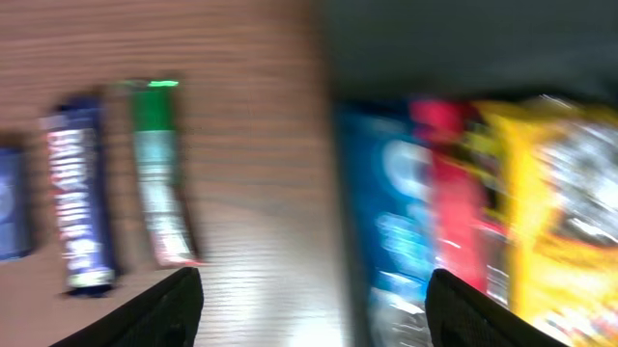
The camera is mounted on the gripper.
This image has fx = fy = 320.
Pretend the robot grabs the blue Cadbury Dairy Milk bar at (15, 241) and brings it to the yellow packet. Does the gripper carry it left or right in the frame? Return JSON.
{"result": "right"}
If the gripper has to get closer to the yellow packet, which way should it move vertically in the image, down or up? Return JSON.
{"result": "up"}
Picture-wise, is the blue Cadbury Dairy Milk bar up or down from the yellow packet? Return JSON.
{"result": "down"}
